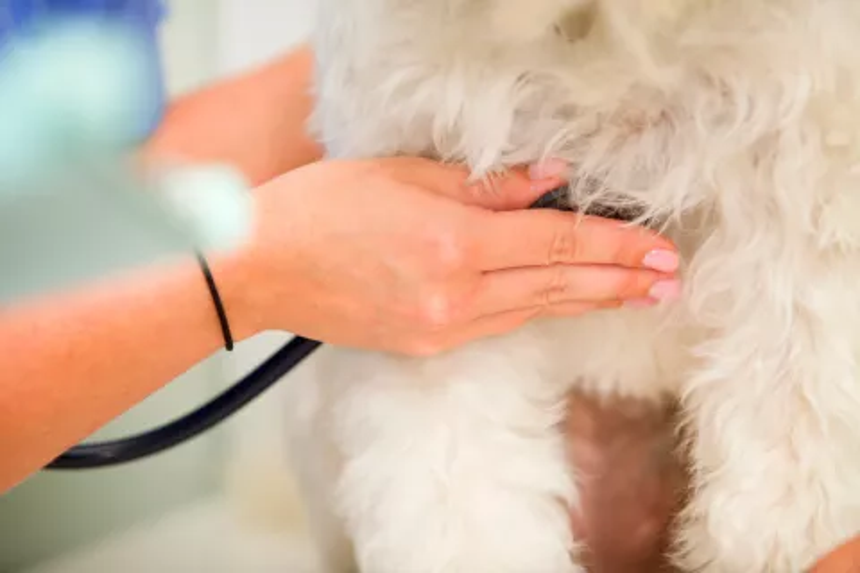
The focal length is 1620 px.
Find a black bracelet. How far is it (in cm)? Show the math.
Position in the image: (217, 303)
Opposite edges: (199, 253), (232, 350)
Size in the image = √((232 − 199)² + (350 − 253)²) = 102 px
Actual size ≈ 4.2 cm
Distance from the camera = focal length × actual size / size in the image = 1620 × 4.2 / 102 = 66.7 cm
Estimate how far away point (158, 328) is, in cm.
65.8
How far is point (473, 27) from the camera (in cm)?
61.9
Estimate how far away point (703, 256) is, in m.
0.637
